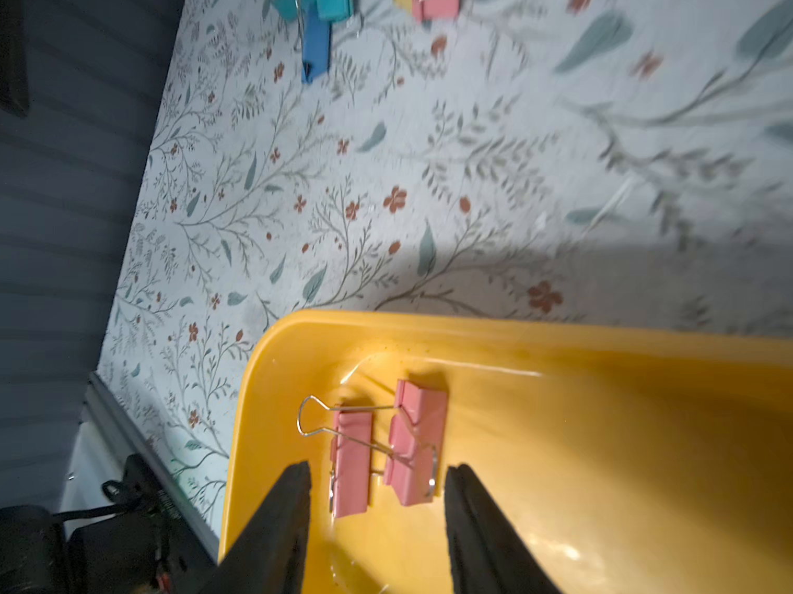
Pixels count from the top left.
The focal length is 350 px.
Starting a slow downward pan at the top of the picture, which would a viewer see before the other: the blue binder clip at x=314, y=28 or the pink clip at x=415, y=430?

the blue binder clip

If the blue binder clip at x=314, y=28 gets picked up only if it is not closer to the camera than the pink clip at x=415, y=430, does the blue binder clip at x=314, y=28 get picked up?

yes

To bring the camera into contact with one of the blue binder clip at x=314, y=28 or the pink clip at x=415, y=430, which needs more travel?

the blue binder clip

